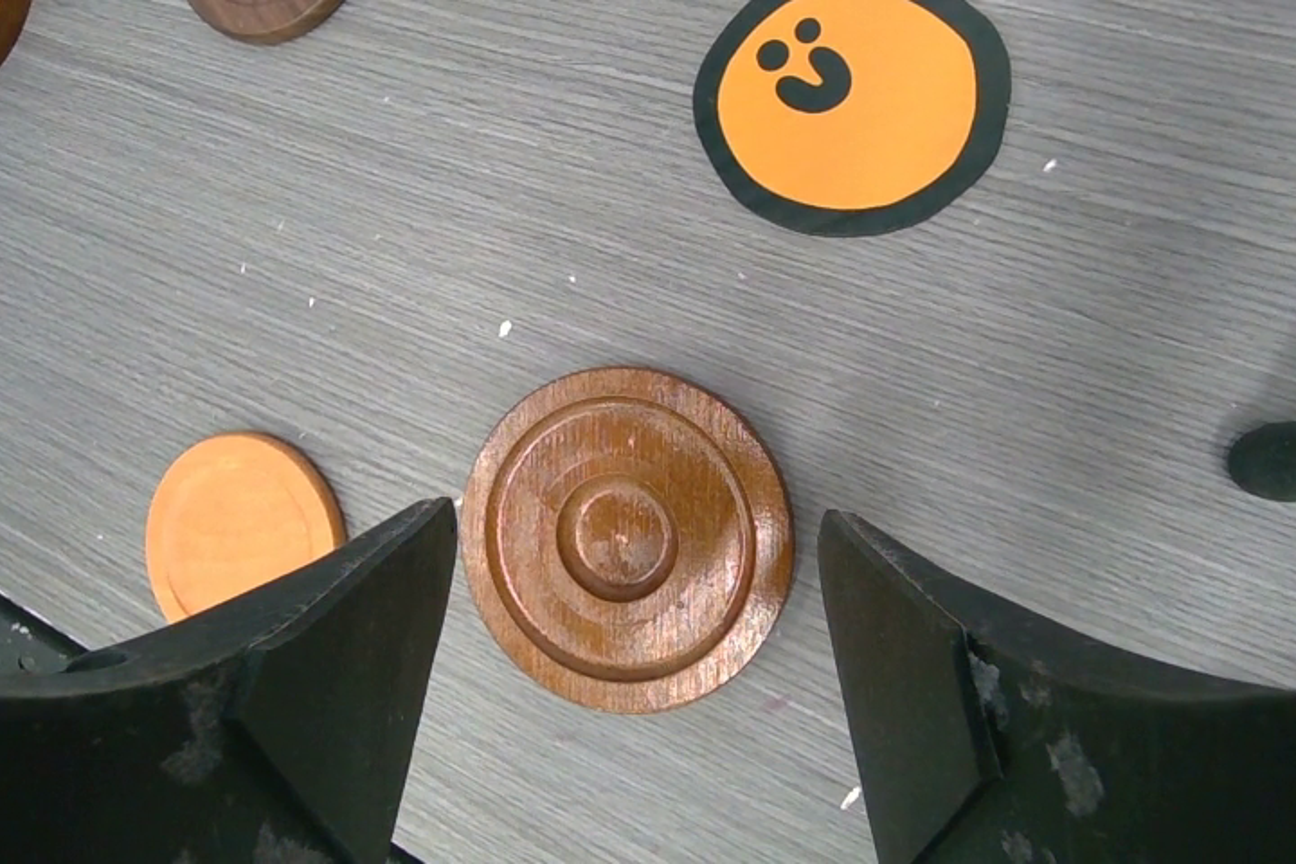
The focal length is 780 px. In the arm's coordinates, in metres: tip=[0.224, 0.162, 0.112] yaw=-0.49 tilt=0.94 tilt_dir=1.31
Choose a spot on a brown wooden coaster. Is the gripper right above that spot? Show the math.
Brown wooden coaster: at (627, 535)
Where the gripper would land: (724, 498)
Gap right in the picture ≈ -0.032 m
Gap up in the picture ≈ -0.012 m
Picture right, in the arm's axes = (cos(yaw), sin(yaw)) = (cos(-0.49), sin(-0.49)) = (0.882, -0.471)
Picture up, in the arm's axes = (-sin(yaw), cos(yaw)) = (0.471, 0.882)
Move = gap right × picture right + gap up × picture up = -0.032 × (0.882, -0.471) + (-0.012) × (0.471, 0.882) = (-0.034, 0.004) m
Goal = tip + move = (0.224, 0.162) + (-0.034, 0.004) = (0.190, 0.166) m
Length of the move = √((-0.034)² + 0.004²) = 0.034 m
Lined up (within 0.02 m)? 0.034 ≥ 0.02, so no
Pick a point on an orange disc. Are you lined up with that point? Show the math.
Orange disc: at (245, 521)
Where the gripper would land: (724, 498)
Gap right in the picture ≈ -0.182 m
Gap up in the picture ≈ -0.013 m
Picture right, in the arm's axes = (cos(yaw), sin(yaw)) = (cos(-0.49), sin(-0.49)) = (0.882, -0.471)
Picture up, in the arm's axes = (-sin(yaw), cos(yaw)) = (0.471, 0.882)
Move = gap right × picture right + gap up × picture up = -0.182 × (0.882, -0.471) + (-0.013) × (0.471, 0.882) = (-0.167, 0.074) m
Goal = tip + move = (0.224, 0.162) + (-0.167, 0.074) = (0.057, 0.236) m
Length of the move = √((-0.167)² + 0.074²) = 0.183 m
Lined up (within 0.02 m)? 0.183 ≥ 0.02, so no
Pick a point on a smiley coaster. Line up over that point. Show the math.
Smiley coaster: at (850, 89)
Where the gripper would land: (724, 498)
Gap right in the picture ≈ 0.038 m
Gap up in the picture ≈ 0.122 m
Picture right, in the arm's axes = (cos(yaw), sin(yaw)) = (cos(-0.49), sin(-0.49)) = (0.882, -0.471)
Picture up, in the arm's axes = (-sin(yaw), cos(yaw)) = (0.471, 0.882)
Move = gap right × picture right + gap up × picture up = 0.038 × (0.882, -0.471) + 0.122 × (0.471, 0.882) = (0.091, 0.090) m
Goal = tip + move = (0.224, 0.162) + (0.091, 0.090) = (0.315, 0.252) m
Length of the move = √(0.091² + 0.090²) = 0.128 m
Lined up before moving (within 0.02 m)? 0.128 ≥ 0.02, so no
